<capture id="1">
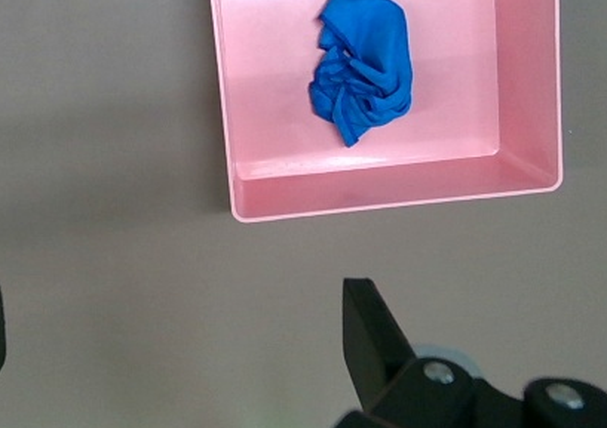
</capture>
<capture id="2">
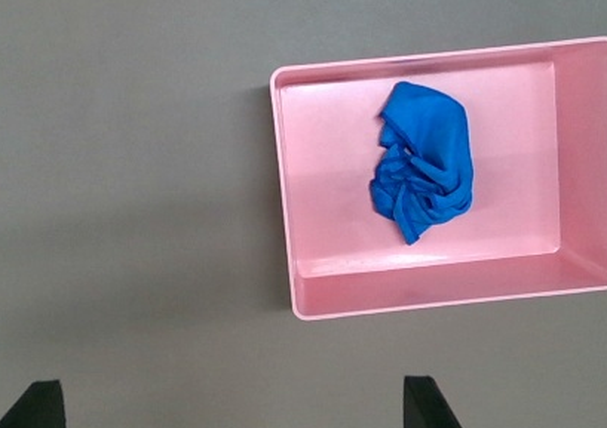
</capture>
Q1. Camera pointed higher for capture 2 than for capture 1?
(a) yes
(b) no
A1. a

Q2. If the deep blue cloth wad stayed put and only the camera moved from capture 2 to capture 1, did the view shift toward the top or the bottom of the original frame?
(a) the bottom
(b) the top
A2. a

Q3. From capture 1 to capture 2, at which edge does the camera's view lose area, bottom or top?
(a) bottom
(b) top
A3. a

